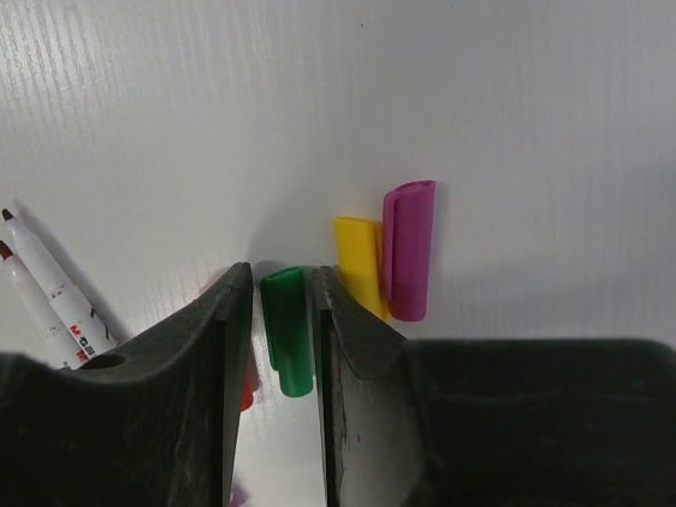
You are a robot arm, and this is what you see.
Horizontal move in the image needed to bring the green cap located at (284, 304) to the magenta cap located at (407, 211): right.
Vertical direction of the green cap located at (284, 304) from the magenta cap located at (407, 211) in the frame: down
